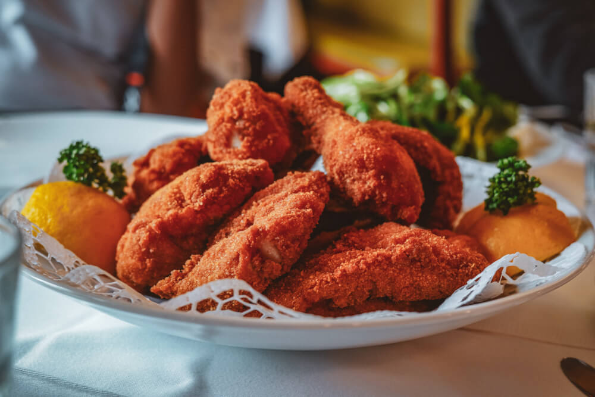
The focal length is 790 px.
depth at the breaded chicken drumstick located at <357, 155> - 45.0 cm
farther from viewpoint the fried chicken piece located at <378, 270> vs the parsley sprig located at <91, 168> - the parsley sprig
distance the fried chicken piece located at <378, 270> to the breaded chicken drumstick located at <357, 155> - 7.3 cm
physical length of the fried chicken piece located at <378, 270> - 11.6 cm
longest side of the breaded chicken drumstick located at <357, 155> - 10.7 cm
